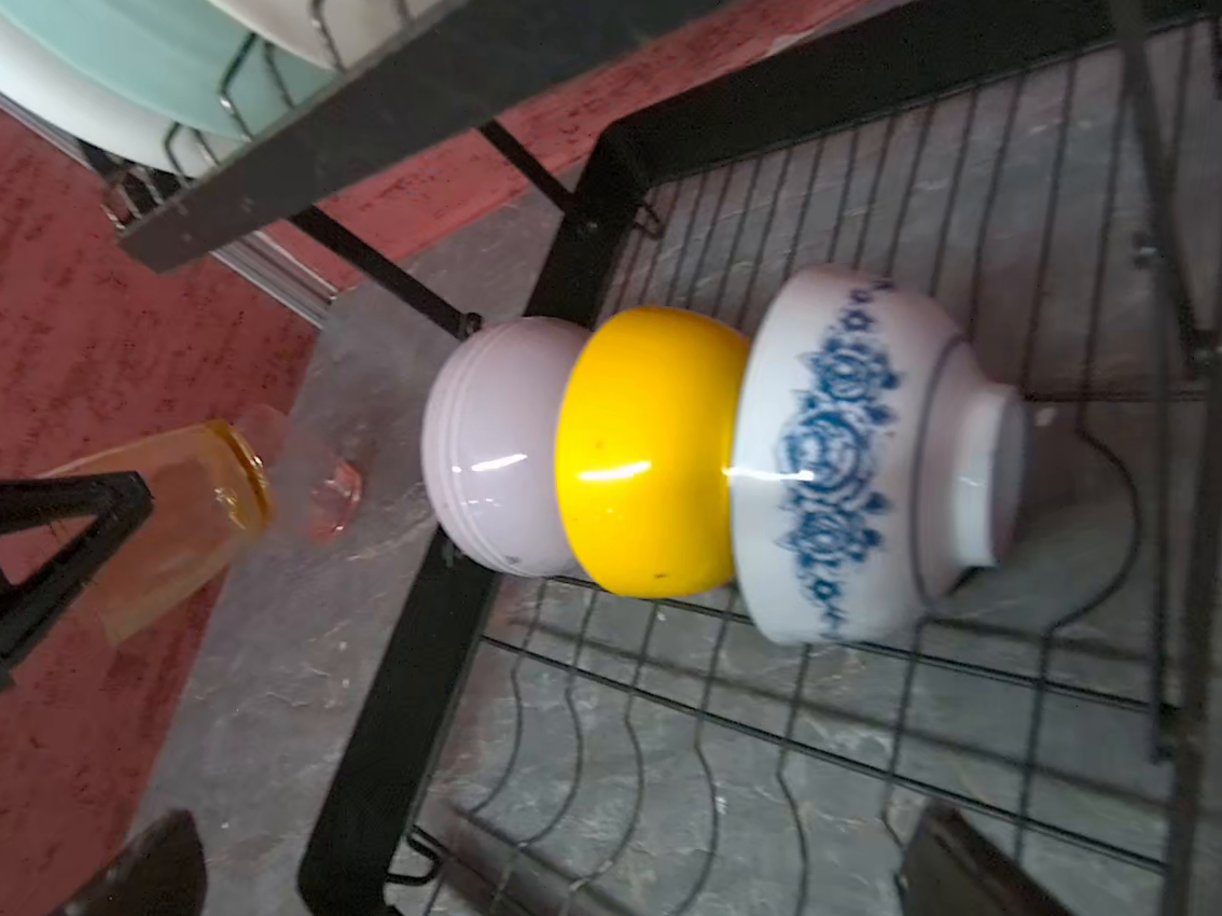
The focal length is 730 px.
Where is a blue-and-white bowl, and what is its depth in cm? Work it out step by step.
Location: (883, 441)
Opposite edges: (855, 639), (901, 289)
Size in the image = √((901 - 855)² + (639 - 289)²) = 353 px
Actual size ≈ 9.4 cm
Distance from the camera = focal length × actual size / size in the image = 730 × 9.4 / 353 = 19.4 cm
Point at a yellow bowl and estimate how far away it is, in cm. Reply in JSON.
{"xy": [646, 431], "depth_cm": 24.4}
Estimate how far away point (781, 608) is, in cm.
20.8
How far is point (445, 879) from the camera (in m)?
0.352
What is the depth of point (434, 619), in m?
0.358
